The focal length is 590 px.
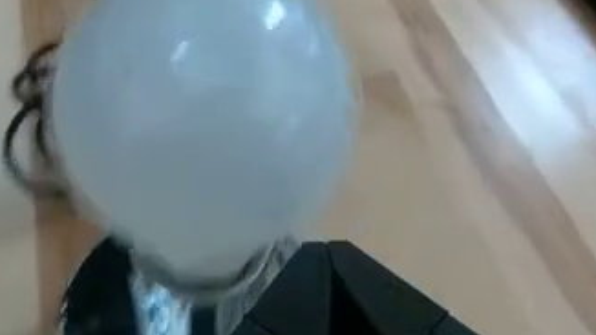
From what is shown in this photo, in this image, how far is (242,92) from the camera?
0.113 meters

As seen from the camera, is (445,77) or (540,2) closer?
(445,77)

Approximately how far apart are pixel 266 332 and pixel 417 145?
23.1cm

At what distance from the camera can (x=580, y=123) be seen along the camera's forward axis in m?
0.316

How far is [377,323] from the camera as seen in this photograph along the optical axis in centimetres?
7.4

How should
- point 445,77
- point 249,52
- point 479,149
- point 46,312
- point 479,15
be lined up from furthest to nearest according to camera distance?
1. point 479,15
2. point 445,77
3. point 479,149
4. point 46,312
5. point 249,52

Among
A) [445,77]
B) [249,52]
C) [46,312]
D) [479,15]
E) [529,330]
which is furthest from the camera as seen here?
[479,15]

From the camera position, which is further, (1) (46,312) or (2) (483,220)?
(2) (483,220)

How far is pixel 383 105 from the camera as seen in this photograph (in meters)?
0.303

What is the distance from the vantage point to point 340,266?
0.306 ft

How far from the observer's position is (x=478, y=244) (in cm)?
26.2

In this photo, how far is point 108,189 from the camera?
0.118 metres

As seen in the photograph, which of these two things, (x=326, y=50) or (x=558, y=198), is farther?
(x=558, y=198)

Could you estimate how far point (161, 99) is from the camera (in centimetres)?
11.2

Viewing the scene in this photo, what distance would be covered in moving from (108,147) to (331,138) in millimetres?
44

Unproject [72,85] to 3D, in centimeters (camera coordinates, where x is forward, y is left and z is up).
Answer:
(11.7, 4.4, 1.6)

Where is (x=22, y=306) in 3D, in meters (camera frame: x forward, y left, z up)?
(0.217, 0.101, -0.051)

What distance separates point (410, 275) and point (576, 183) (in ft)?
0.343

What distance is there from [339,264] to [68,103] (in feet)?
0.207

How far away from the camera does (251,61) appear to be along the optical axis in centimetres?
11.5

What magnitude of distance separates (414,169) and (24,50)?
7.76 inches

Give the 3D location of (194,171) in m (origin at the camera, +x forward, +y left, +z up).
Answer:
(0.115, 0.020, -0.001)

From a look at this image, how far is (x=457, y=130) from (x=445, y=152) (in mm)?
18
